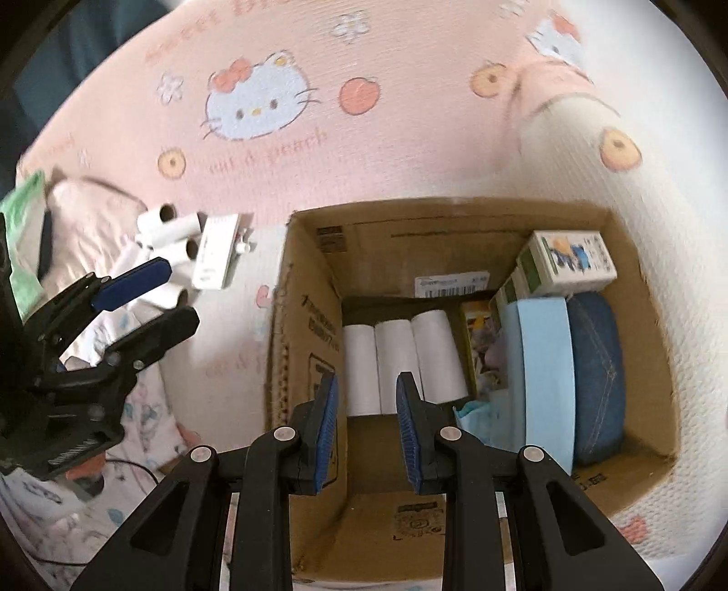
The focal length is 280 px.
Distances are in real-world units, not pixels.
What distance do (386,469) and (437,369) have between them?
12.5cm

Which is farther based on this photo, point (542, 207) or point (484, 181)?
point (484, 181)

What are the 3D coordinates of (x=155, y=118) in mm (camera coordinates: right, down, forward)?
(-350, -315, 295)

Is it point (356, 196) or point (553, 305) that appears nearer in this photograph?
point (553, 305)

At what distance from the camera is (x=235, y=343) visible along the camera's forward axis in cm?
37.0

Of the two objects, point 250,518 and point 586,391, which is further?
point 586,391

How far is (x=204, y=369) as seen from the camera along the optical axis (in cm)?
36.5

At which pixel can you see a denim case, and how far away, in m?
(596, 364), 0.160 m

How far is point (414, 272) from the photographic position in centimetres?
25.8

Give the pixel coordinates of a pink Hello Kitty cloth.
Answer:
(273,114)

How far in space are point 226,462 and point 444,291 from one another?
260 millimetres

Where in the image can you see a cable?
[144, 468]

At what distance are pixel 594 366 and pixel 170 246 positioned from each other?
606 mm

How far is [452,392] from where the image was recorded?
0.249 m

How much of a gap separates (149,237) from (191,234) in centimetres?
10.1

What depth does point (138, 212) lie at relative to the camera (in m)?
0.437

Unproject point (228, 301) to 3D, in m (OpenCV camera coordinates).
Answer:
(-0.201, -0.004, 0.387)

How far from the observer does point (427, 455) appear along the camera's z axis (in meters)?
0.071

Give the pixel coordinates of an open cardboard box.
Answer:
[310,273]

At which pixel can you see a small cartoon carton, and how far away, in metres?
[573,264], 0.168 metres

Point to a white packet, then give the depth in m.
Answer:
[219,257], 0.398 m

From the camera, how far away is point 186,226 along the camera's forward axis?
16.21 inches

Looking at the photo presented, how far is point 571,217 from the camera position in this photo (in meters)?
0.177
